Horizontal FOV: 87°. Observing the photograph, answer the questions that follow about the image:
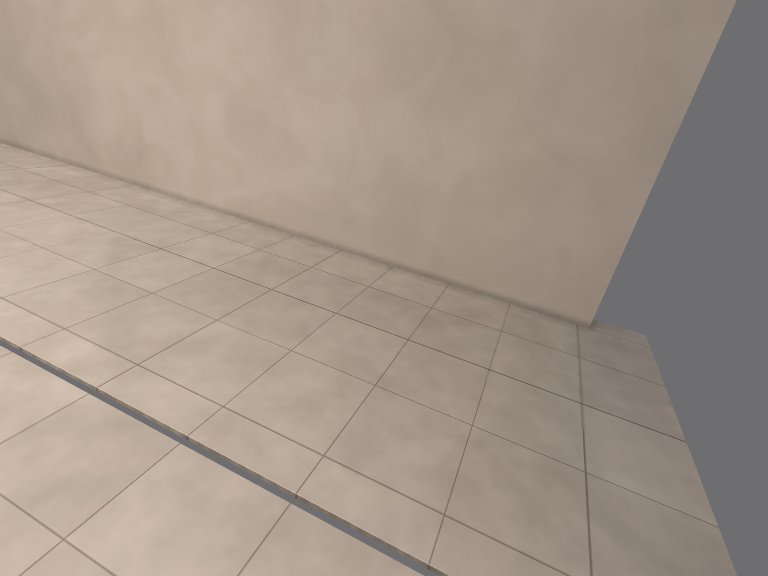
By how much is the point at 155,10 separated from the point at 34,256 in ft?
4.64

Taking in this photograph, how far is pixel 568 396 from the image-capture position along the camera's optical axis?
1.31 m

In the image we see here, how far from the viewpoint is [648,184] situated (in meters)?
1.52

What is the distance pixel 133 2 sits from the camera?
2111 millimetres

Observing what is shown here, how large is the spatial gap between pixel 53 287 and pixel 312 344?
0.93 meters

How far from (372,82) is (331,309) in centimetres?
102.5

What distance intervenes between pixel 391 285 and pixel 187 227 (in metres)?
1.12

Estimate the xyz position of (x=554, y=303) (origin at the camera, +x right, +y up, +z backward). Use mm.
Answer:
(765, -70, -1808)

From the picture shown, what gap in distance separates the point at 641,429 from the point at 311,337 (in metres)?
1.07

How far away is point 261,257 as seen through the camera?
74.77 inches

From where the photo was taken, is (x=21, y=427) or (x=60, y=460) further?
(x=21, y=427)

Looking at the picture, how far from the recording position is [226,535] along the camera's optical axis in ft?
2.50

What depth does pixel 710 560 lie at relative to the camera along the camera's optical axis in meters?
0.87

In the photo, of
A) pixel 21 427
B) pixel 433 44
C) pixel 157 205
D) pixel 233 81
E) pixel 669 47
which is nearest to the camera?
pixel 21 427

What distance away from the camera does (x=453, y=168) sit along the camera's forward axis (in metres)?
1.77

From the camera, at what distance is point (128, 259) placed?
1.67m

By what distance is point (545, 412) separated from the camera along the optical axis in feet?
4.02

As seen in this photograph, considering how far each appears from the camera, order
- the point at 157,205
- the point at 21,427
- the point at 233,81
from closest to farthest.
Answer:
the point at 21,427, the point at 233,81, the point at 157,205

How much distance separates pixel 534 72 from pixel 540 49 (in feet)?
0.25

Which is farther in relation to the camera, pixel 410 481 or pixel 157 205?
pixel 157 205

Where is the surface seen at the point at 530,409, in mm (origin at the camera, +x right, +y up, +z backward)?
(445, -369, -1225)

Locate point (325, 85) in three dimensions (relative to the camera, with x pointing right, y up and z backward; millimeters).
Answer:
(-271, 938, -1867)

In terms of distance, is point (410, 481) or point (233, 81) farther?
point (233, 81)
